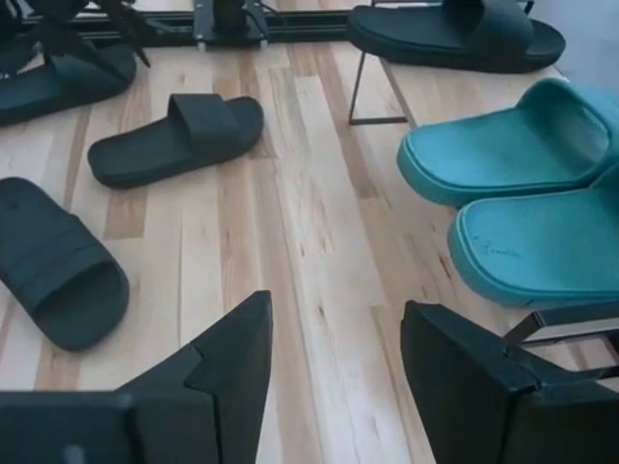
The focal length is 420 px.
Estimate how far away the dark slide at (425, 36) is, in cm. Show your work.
True size ≈ 24.0 cm
Edges: (348, 36), (561, 36)
Apparent size = 561 − 348 = 213 px
Depth = focal length × true size / apparent size = 420 × 24.0 / 213 = 47.3 cm
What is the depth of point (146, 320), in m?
0.43
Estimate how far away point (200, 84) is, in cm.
66.6
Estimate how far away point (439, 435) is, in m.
0.08
